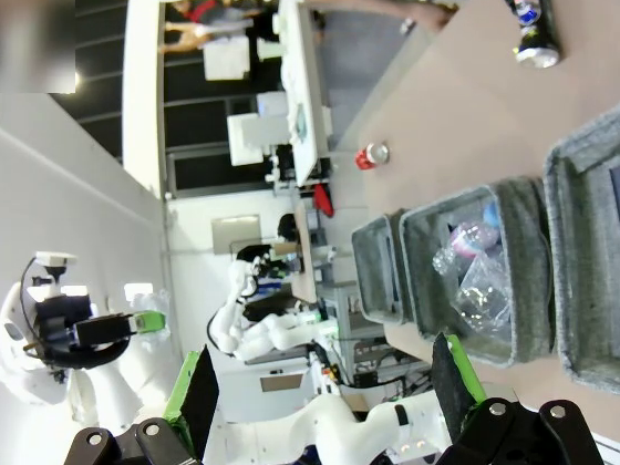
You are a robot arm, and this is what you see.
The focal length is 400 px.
From the camera's point of view, how much farther is the surface at [305, 303] than the surface at [411, 417]? 2060 mm
From the camera, how far is the surface at [495, 313]? 511 mm
Can you tell how far the surface at [618, 261] is from the camera? 314 mm
Say which is nearer to the lens: the surface at [464, 28] or the surface at [363, 109]. the surface at [464, 28]
Measure how far the surface at [305, 303] and the surface at [495, 313] are from each other. 2479 mm
How distant is the surface at [464, 28] from the surface at [363, 109]? 3079 mm
Checking: how far is the surface at [330, 252] from my camera right now? 2515 mm
